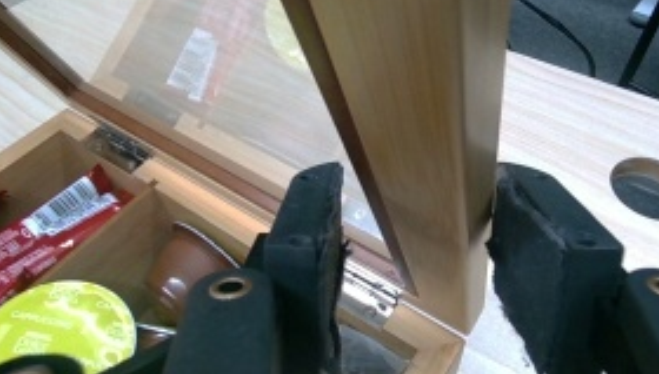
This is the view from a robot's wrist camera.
The spot at pixel (31, 372) appears at a camera distance of 5.9 cm.
In camera coordinates, the spot at pixel (556, 156) has a depth of 31.9 cm.
As far as I can tell, the spot at pixel (453, 316) is 16.6 cm from the camera.
